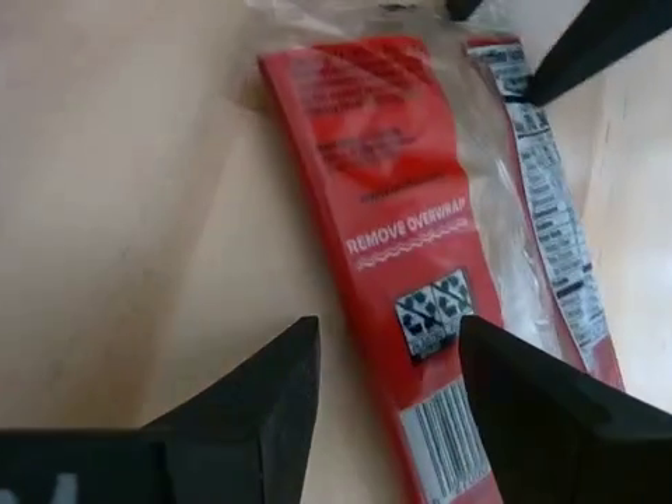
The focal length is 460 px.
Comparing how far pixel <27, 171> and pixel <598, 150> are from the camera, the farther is pixel <598, 150>.
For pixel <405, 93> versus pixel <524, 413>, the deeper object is pixel <405, 93>.
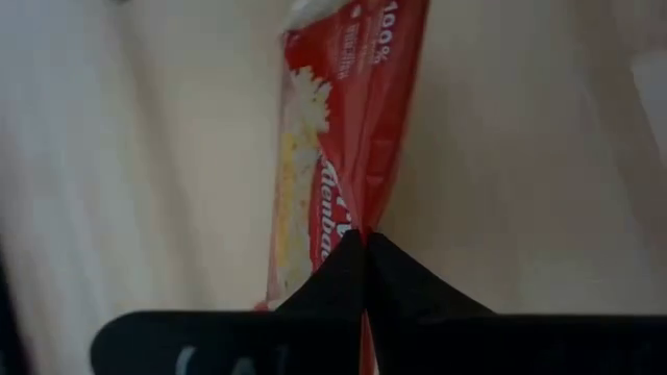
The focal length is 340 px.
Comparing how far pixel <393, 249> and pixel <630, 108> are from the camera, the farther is pixel <630, 108>.
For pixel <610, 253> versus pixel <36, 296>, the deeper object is pixel <36, 296>.
